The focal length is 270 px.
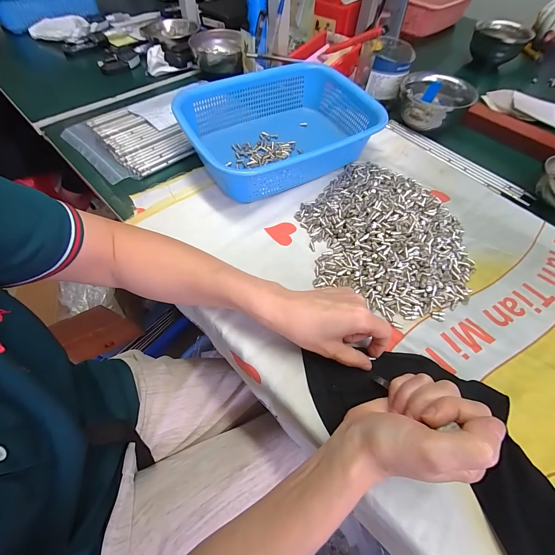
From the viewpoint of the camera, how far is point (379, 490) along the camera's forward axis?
0.723ft

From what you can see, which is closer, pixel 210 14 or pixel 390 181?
pixel 390 181

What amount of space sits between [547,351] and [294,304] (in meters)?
0.28

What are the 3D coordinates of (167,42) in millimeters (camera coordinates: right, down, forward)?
(-245, -525, 592)

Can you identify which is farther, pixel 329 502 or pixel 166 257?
pixel 166 257

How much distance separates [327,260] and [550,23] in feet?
2.78

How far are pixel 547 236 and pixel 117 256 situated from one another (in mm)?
541

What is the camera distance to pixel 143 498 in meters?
0.35

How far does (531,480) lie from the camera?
22.2 cm

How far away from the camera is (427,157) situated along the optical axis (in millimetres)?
444

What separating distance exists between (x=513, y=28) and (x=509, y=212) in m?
0.55

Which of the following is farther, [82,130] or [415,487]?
[82,130]

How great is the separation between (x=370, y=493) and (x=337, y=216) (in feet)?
0.97

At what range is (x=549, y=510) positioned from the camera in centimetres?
21.1

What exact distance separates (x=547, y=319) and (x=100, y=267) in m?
0.49

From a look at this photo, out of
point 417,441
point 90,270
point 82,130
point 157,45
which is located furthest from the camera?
point 157,45

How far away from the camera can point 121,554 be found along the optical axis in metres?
0.30

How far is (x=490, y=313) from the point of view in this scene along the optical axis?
1.012 ft

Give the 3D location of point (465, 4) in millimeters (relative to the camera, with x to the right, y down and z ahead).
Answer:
(502, -731, 713)

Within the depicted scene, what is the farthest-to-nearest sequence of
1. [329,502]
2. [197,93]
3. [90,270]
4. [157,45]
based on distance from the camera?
1. [157,45]
2. [197,93]
3. [90,270]
4. [329,502]

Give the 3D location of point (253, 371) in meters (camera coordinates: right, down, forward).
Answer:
(-0.024, 0.095, 0.273)

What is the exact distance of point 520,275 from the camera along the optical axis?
0.34 metres

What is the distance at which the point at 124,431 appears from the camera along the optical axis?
0.31m
